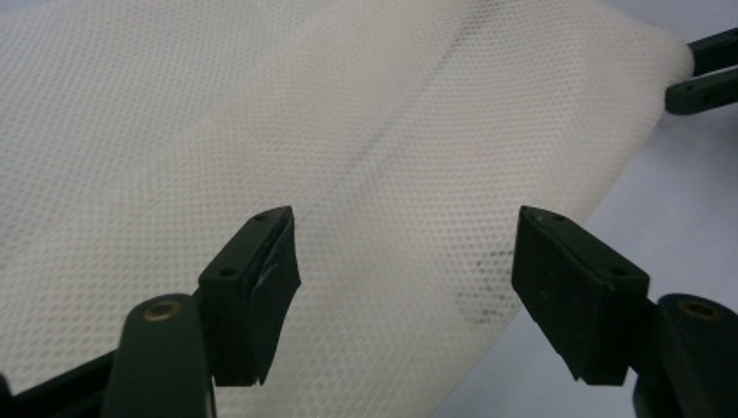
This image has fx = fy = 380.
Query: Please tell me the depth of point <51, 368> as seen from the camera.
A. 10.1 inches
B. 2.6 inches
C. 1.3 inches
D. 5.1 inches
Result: D
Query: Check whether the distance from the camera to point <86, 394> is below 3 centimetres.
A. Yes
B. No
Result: B
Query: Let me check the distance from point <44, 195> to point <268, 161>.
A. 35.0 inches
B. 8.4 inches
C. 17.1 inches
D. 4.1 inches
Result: D
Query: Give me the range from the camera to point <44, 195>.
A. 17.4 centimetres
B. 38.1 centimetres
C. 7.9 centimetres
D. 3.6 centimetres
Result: A
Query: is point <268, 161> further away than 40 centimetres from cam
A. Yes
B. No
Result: B
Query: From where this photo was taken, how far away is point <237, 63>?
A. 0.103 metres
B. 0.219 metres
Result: B
